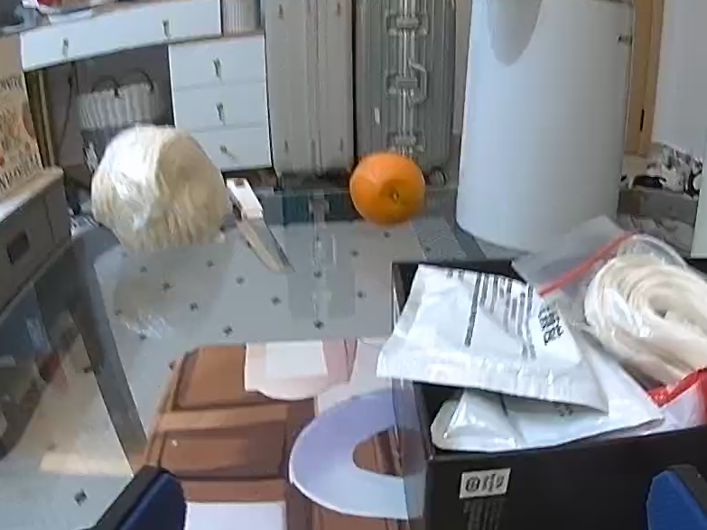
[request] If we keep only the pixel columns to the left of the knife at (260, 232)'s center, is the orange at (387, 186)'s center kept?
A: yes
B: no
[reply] B
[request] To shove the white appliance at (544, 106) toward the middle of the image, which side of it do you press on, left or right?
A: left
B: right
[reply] B
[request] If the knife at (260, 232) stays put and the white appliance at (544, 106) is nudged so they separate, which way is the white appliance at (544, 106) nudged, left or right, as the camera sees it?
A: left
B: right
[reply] B
